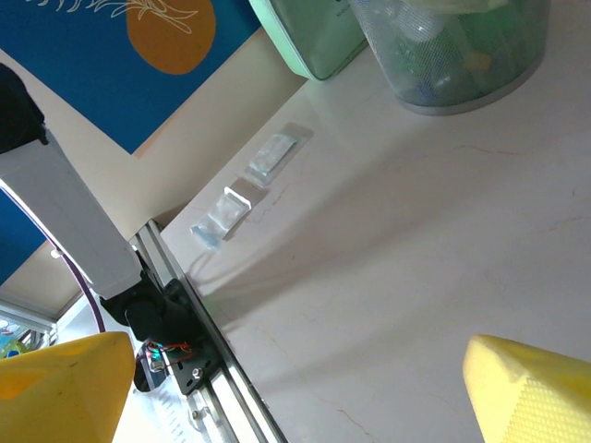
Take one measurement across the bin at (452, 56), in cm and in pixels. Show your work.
True size ~ 21.3 cm
Edges: (376, 57), (542, 57)
Size in pixels = 542 - 376 = 166 px
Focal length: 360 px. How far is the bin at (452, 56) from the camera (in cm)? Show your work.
Distance from the camera = focal length * true size / size in pixels = 360 * 21.3 / 166 = 46.2 cm
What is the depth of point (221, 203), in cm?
67.2
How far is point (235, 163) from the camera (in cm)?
73.0
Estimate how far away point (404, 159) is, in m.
0.514
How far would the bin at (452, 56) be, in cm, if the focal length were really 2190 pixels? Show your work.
Distance from the camera = focal length * true size / size in pixels = 2190 * 21.3 / 166 = 281.0 cm
